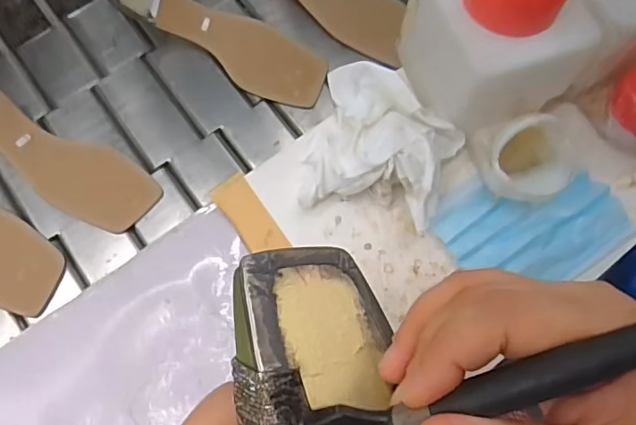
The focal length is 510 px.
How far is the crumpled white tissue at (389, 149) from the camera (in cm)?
43.9
